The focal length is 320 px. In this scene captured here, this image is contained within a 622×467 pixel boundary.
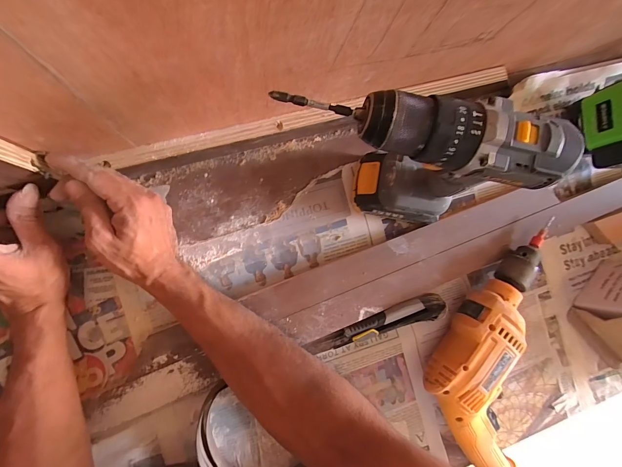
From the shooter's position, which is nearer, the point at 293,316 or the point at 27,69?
the point at 27,69

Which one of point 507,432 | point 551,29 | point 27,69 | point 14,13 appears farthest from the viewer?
point 507,432

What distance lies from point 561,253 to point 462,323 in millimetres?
216

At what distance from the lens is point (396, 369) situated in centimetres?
42.2

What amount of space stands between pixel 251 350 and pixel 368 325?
16.3 centimetres

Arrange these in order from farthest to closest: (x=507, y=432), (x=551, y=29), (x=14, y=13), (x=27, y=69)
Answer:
(x=507, y=432) → (x=551, y=29) → (x=27, y=69) → (x=14, y=13)

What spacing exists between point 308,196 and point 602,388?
518 millimetres

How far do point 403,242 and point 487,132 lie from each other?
0.708ft

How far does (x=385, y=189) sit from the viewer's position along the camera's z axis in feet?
1.217

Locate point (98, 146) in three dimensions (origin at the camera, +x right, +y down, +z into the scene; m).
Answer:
(-0.215, -0.088, 0.320)

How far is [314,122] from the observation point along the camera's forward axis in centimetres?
37.6

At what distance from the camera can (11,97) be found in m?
0.218

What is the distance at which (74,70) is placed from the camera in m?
0.206

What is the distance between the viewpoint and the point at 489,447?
40.0cm

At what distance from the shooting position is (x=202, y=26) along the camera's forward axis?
0.658 ft

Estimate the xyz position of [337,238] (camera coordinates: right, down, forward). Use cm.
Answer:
(3.4, 0.6, 41.6)

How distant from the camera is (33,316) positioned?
1.013ft

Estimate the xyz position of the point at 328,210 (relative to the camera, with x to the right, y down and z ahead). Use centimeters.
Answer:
(2.4, -3.1, 41.6)

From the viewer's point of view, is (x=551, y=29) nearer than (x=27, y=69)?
No

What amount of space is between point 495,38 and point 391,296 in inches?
12.29

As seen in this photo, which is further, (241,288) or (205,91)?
(241,288)

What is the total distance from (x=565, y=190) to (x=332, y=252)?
369 millimetres

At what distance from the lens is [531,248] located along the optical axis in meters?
0.411
